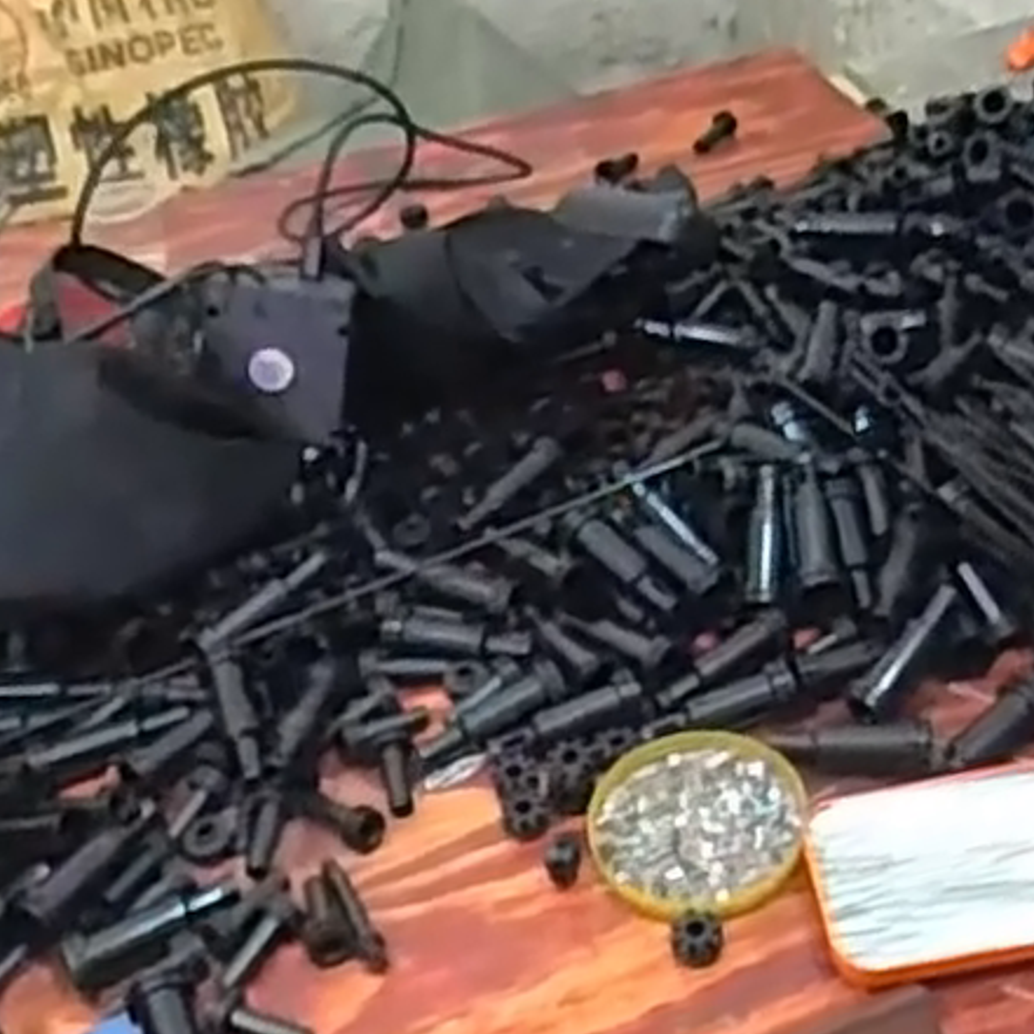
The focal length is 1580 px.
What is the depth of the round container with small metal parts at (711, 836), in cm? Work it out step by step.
Edge pixels: (584, 824), (808, 824)
Actual size ≈ 8.7 cm
Size in pixels = 808 - 584 = 224 px
Depth = focal length × actual size / size in pixels = 1580 × 8.7 / 224 = 61.4 cm
